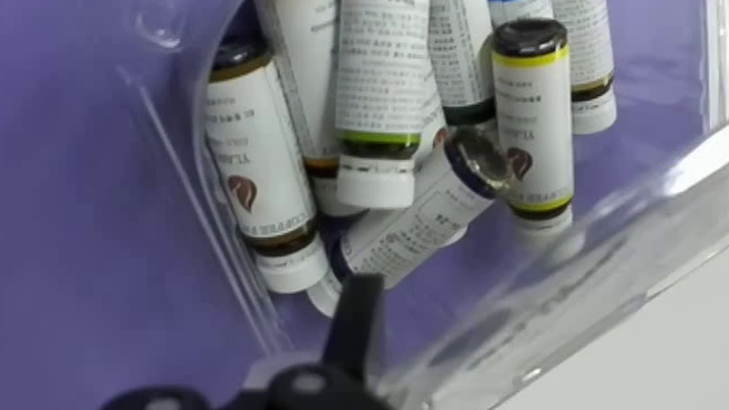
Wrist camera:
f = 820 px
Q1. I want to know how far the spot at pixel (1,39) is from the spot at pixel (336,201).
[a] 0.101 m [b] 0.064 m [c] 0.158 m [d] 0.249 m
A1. [a] 0.101 m

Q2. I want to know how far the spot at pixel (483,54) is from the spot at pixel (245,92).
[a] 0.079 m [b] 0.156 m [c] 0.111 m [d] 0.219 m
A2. [a] 0.079 m

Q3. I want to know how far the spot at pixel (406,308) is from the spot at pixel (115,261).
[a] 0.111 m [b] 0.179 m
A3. [a] 0.111 m

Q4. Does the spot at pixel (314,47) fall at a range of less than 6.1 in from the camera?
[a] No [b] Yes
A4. [a] No

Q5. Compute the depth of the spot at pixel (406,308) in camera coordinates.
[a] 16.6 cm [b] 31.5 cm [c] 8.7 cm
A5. [b] 31.5 cm

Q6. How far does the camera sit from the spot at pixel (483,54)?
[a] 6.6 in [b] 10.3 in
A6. [b] 10.3 in

